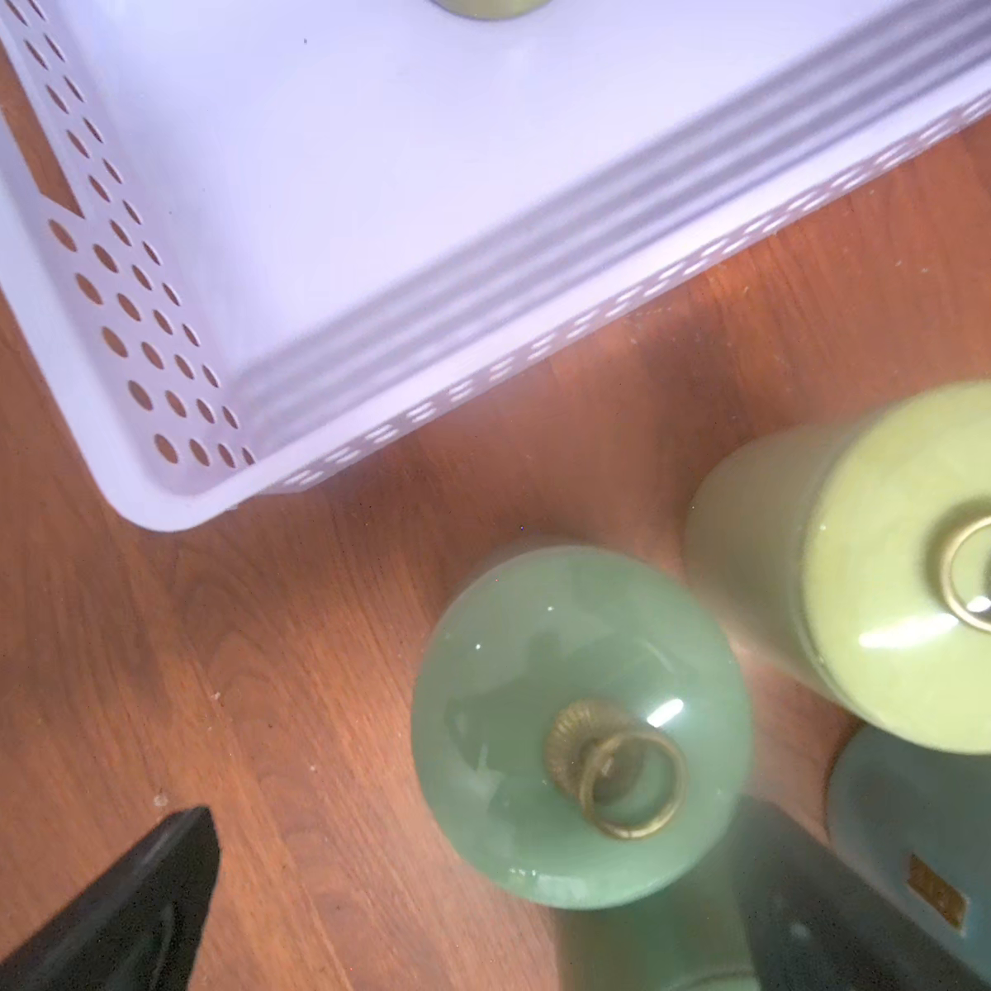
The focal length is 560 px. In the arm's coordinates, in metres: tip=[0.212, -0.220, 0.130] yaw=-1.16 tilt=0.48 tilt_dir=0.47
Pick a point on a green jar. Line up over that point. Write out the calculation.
Green jar: at (580, 699)
Where the gripper would land: (481, 756)
Error right in the picture ≈ 0.022 m
Error up in the picture ≈ 0.012 m
Picture right, in the arm's axes = (cos(yaw), sin(yaw)) = (cos(-1.16), sin(-1.16)) = (0.399, -0.917)
Picture up, in the arm's axes = (-sin(yaw), cos(yaw)) = (0.917, 0.399)
Move = error right * picture right + error up * picture up = 0.022 * (0.399, -0.917) + 0.012 * (0.917, 0.399) = (0.020, -0.015) m
New position = tip + move = (0.212, -0.220) + (0.020, -0.015) = (0.232, -0.235) m
Length of the move = sqrt(0.020^2 + (-0.015)^2) = 0.025 m
Already lined up (within 0.02 m)? 0.025 >= 0.02, so no
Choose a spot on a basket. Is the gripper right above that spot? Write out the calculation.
Basket: at (381, 191)
Where the gripper would land: (481, 756)
Error right in the picture ≈ -0.039 m
Error up in the picture ≈ 0.165 m
Picture right, in the arm's axes = (cos(yaw), sin(yaw)) = (cos(-1.16), sin(-1.16)) = (0.399, -0.917)
Picture up, in the arm's axes = (-sin(yaw), cos(yaw)) = (0.917, 0.399)
Move = error right * picture right + error up * picture up = -0.039 * (0.399, -0.917) + 0.165 * (0.917, 0.399) = (0.136, 0.102) m
New position = tip + move = (0.212, -0.220) + (0.136, 0.102) = (0.348, -0.118) m
Length of the move = sqrt(0.136^2 + 0.102^2) = 0.170 m
Lined up (within 0.02 m)? 0.170 >= 0.02, so no
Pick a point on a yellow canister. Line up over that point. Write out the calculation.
Yellow canister: at (926, 552)
Where the gripper would land: (481, 756)
Error right in the picture ≈ 0.095 m
Error up in the picture ≈ 0.042 m
Picture right, in the arm's axes = (cos(yaw), sin(yaw)) = (cos(-1.16), sin(-1.16)) = (0.399, -0.917)
Picture up, in the arm's axes = (-sin(yaw), cos(yaw)) = (0.917, 0.399)
Move = error right * picture right + error up * picture up = 0.095 * (0.399, -0.917) + 0.042 * (0.917, 0.399) = (0.076, -0.070) m
New position = tip + move = (0.212, -0.220) + (0.076, -0.070) = (0.288, -0.290) m
Length of the move = sqrt(0.076^2 + (-0.070)^2) = 0.103 m
Already lined up (within 0.02 m)? 0.103 >= 0.02, so no
